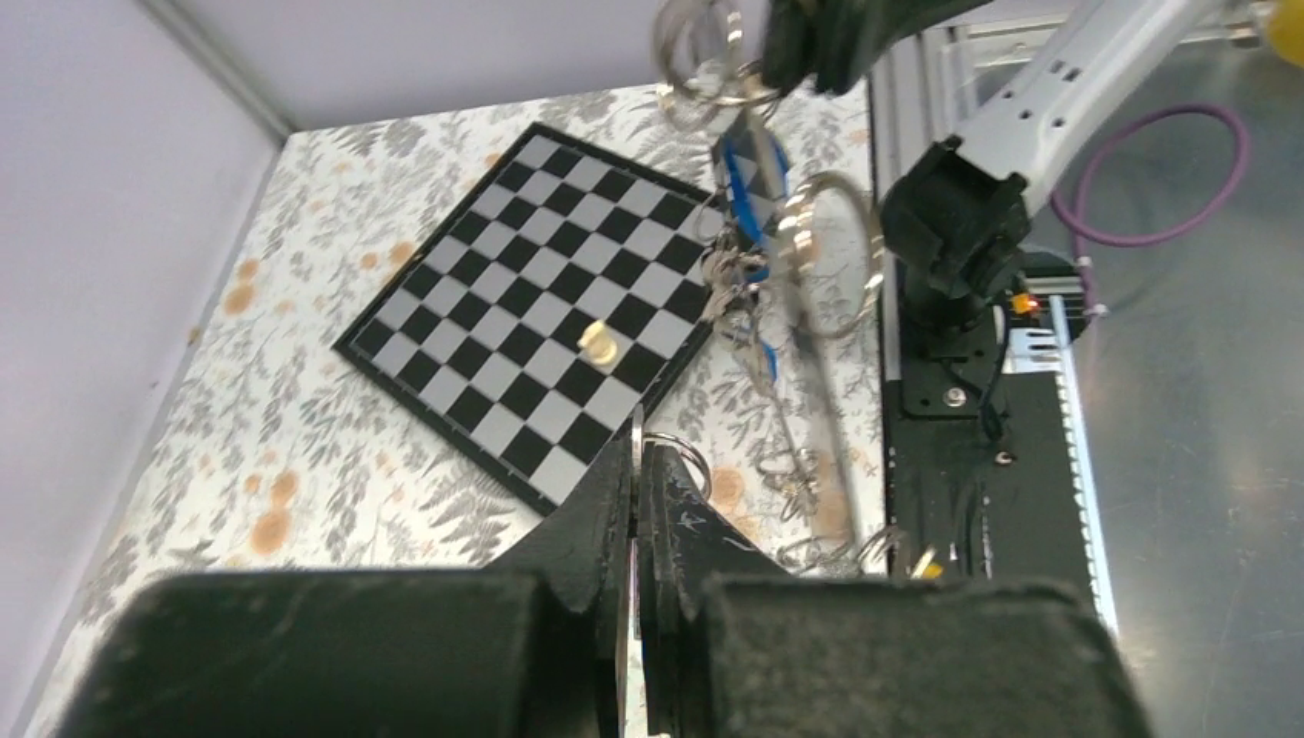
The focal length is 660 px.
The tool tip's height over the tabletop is 35 centimeters.
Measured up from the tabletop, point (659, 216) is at 2 centimeters.
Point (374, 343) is 2 centimeters above the tabletop.
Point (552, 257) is 2 centimeters above the tabletop.
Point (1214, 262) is 0 centimeters above the tabletop.
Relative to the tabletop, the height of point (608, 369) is 2 centimeters.
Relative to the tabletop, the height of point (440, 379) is 2 centimeters.
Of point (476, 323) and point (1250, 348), point (476, 323) is higher.
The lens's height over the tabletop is 49 centimeters.
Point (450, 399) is 2 centimeters above the tabletop.
